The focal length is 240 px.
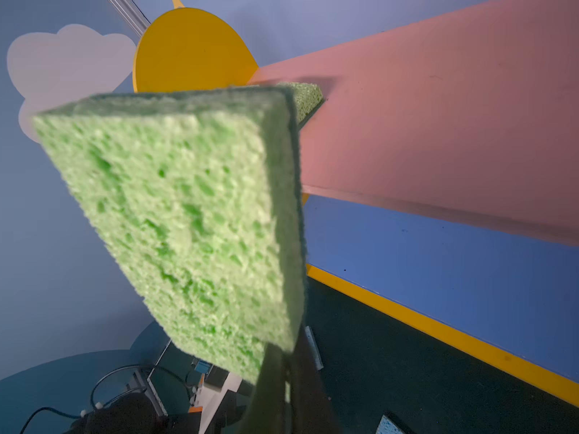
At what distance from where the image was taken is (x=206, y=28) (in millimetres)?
318

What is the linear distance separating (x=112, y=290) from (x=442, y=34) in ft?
2.812

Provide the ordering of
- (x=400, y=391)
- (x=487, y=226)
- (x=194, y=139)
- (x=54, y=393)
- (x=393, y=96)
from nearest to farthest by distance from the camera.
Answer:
(x=194, y=139) → (x=487, y=226) → (x=393, y=96) → (x=400, y=391) → (x=54, y=393)

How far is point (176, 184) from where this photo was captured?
0.060 meters

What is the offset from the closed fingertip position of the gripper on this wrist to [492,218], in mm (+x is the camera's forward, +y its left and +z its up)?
(33, -110, 43)

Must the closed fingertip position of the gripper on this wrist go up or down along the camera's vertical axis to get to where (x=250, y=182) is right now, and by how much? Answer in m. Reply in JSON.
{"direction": "up", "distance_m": 0.051}

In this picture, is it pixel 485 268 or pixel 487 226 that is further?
pixel 485 268

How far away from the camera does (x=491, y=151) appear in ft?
0.472

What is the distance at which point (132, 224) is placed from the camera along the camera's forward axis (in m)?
0.078

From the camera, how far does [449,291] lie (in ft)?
1.147

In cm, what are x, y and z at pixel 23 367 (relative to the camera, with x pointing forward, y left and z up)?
(57.9, 62.9, -33.0)

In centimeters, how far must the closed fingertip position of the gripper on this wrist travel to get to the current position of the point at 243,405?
37.3

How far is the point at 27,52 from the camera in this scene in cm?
46.3

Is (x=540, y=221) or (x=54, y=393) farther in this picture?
(x=54, y=393)

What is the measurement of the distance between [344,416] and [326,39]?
614mm

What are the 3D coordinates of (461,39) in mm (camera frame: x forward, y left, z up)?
(196, -141, 137)

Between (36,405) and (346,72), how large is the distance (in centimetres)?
97.0

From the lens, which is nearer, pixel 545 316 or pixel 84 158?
pixel 84 158

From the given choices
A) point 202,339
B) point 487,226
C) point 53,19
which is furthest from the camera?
point 53,19

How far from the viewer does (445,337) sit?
0.438 m

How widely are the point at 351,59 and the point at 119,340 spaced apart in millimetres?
889

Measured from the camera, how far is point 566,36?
0.498ft

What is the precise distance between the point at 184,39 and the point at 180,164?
340 mm

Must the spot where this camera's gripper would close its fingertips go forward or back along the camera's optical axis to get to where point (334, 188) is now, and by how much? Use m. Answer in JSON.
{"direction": "forward", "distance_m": 0.090}

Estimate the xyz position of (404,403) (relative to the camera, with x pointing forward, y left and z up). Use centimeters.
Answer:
(43.0, -18.9, -28.7)

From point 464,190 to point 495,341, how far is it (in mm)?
263

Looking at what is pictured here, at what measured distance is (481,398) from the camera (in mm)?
391
